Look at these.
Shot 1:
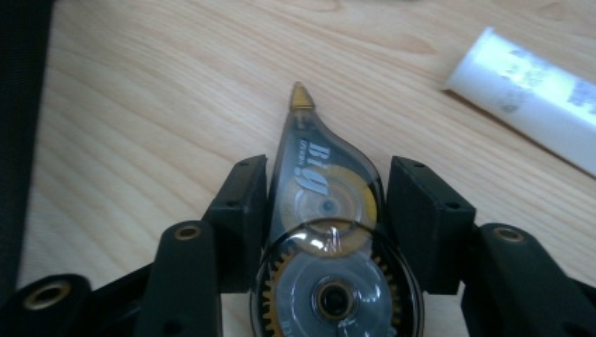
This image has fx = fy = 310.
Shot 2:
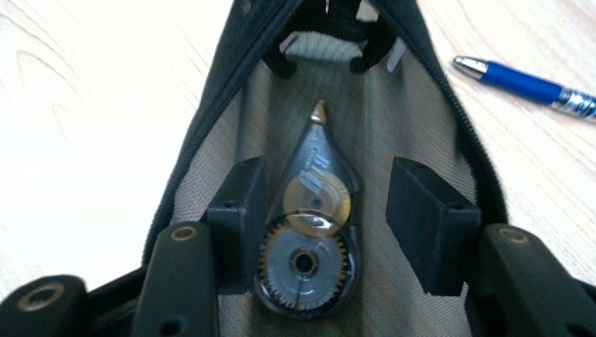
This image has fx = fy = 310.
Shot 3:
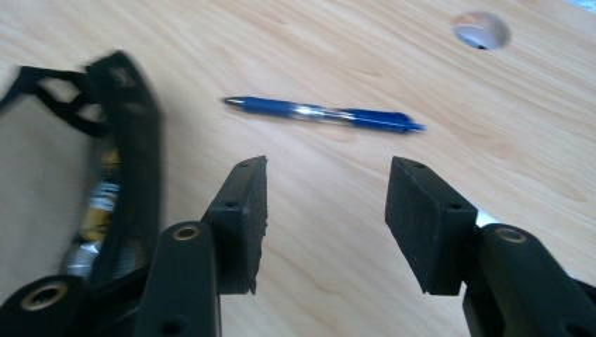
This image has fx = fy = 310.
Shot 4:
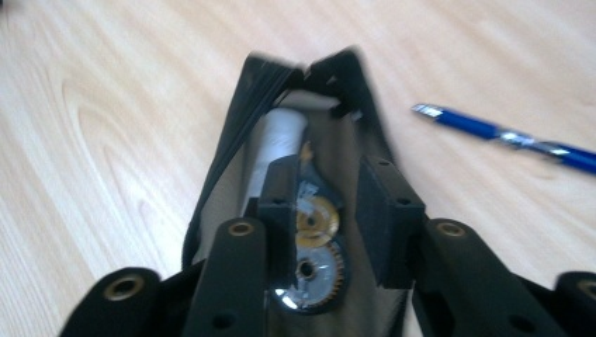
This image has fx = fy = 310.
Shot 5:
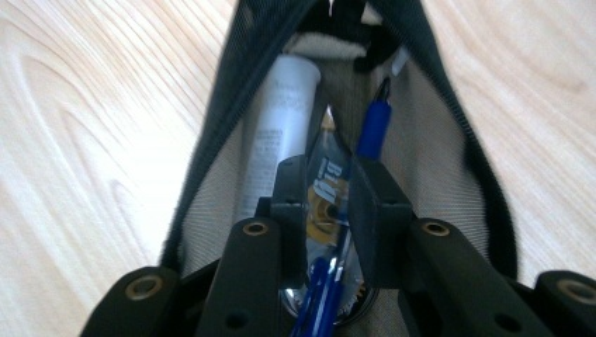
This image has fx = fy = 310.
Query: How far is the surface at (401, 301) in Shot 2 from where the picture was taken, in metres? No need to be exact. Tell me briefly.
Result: It's about 0.14 m away.
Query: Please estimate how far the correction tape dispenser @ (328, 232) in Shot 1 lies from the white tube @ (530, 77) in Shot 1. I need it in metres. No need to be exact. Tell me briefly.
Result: 0.09 m
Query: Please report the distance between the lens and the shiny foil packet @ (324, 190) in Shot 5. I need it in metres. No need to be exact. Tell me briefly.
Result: 0.13 m from the camera.
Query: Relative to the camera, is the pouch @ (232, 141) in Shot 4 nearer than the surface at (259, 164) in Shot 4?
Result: Yes
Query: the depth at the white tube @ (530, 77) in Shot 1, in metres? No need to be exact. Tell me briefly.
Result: Approximately 0.11 m.
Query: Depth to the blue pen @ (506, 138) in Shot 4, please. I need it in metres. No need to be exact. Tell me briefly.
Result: I'd estimate 0.20 m.
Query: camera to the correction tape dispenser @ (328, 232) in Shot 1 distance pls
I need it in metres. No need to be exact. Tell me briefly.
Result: 0.08 m, roughly.
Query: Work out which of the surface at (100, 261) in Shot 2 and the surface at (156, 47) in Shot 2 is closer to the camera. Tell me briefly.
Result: The surface at (100, 261) in Shot 2, it seems.
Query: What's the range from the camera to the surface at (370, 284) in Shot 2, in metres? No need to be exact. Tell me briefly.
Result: Around 0.15 m.
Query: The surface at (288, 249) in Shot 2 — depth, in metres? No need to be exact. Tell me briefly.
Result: Looks like 0.12 m.
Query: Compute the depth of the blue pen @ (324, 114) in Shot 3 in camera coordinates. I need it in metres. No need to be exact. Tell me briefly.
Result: Roughly 0.22 m.
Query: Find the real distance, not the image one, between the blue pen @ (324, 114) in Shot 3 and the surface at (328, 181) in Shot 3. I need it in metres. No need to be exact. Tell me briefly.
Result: roughly 0.05 m
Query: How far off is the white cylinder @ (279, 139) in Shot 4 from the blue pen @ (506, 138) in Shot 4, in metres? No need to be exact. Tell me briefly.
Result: My estimate is 0.15 m.
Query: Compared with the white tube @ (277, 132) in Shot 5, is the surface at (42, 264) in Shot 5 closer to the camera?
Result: No
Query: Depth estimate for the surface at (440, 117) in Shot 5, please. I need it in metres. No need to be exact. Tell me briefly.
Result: The surface at (440, 117) in Shot 5 sits about 0.16 m away.
